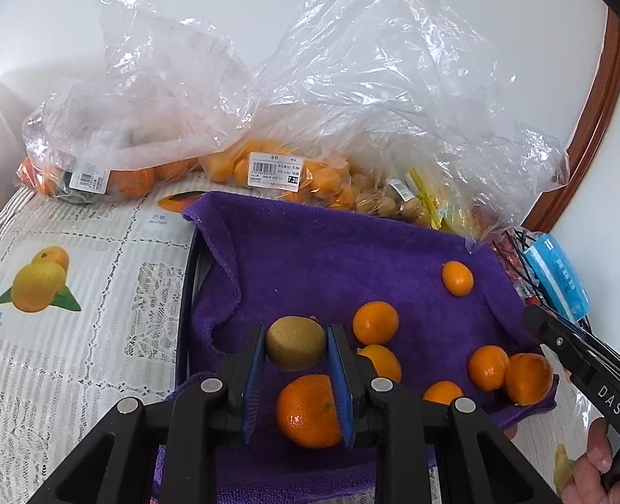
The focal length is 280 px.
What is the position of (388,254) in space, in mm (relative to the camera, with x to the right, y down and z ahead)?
(81, 2, 281)

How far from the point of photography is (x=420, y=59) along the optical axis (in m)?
0.119

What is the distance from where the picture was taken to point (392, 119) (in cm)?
23.5

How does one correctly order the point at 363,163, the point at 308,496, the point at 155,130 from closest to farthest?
the point at 308,496 < the point at 155,130 < the point at 363,163

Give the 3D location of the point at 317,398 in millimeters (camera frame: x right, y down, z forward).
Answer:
(4, 71, 122)

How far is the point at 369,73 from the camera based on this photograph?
129mm

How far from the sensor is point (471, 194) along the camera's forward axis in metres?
0.247

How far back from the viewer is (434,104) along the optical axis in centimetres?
12.6

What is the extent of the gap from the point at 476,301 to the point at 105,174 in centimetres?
39.5

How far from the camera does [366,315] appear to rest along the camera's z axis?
0.602ft

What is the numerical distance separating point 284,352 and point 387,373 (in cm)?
8.1

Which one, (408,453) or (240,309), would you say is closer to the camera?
(408,453)

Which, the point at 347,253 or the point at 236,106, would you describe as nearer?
the point at 236,106

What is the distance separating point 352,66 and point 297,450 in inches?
8.64

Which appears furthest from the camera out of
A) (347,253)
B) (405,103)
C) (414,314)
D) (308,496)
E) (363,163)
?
(363,163)

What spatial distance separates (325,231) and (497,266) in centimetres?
22.1

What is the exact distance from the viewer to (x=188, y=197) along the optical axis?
10.03 inches

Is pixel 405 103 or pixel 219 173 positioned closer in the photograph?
pixel 405 103

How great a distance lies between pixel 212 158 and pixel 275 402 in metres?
0.241

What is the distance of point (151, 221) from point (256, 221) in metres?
0.095

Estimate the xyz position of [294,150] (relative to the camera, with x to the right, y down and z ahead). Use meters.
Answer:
(-0.014, -0.102, 0.268)

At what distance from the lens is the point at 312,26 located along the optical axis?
0.153 metres

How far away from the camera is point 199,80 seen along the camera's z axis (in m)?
0.149
